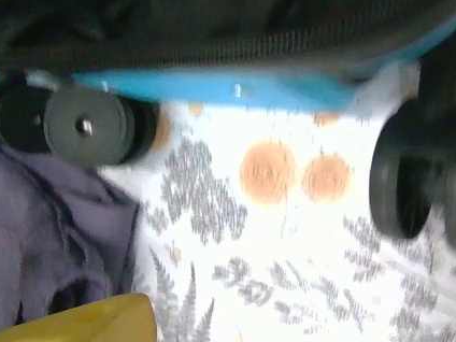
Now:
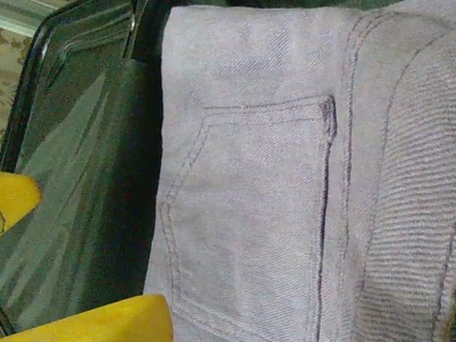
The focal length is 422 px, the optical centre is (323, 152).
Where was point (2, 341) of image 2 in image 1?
on the gripper
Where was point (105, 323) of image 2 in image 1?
on the gripper
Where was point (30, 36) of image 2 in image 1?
out of view
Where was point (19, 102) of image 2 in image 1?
out of view
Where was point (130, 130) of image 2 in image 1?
out of view
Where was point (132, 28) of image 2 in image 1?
out of view
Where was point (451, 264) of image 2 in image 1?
out of view
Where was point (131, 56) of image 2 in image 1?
out of view
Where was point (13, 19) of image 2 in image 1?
out of view
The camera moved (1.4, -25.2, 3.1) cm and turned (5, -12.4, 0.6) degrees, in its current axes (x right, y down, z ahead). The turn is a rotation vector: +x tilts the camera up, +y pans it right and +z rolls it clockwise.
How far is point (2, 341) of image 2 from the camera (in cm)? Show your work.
In image 1: it moves with the camera, so can't triangulate
Depth by eye ≈ 7.0 cm
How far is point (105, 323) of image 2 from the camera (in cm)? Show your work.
In image 1: it moves with the camera, so can't triangulate
Depth by eye ≈ 7.6 cm
